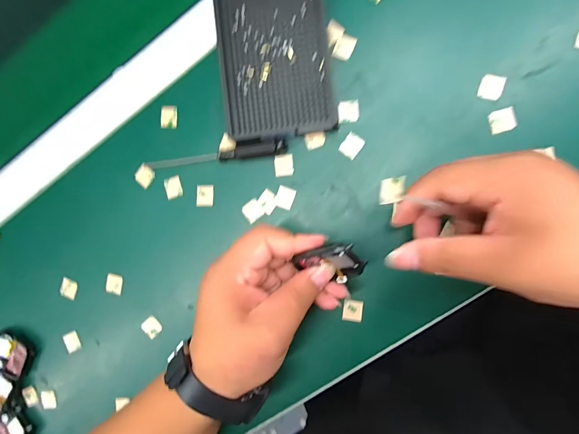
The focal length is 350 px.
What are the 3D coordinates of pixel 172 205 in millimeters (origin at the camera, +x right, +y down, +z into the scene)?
(-108, -11, 321)

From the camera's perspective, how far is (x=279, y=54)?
29.0cm

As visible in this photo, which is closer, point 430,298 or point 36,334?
point 430,298

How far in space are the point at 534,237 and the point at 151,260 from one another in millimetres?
296

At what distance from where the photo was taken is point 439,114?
0.286 metres

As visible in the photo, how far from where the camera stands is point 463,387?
36.1 centimetres

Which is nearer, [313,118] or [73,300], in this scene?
[313,118]

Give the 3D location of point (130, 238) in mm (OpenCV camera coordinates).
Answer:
(-151, 20, 329)

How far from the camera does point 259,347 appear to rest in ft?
0.740

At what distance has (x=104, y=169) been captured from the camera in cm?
32.6

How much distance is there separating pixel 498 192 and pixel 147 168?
278mm

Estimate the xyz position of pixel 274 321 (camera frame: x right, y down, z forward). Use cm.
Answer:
(-1.0, 6.8, 22.9)

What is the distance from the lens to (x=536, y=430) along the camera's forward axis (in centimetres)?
33.0

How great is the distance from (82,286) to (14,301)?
8.0 centimetres

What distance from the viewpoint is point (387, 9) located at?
0.291 meters

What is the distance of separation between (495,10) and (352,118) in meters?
0.135

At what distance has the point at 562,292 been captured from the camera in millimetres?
190

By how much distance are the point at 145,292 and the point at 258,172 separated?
15.8 cm

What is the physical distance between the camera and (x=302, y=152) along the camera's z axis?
0.300m

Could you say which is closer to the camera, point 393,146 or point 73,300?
point 393,146

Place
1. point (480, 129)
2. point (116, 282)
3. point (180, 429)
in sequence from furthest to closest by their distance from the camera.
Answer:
point (116, 282) → point (480, 129) → point (180, 429)

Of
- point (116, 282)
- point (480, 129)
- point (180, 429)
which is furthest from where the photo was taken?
point (116, 282)
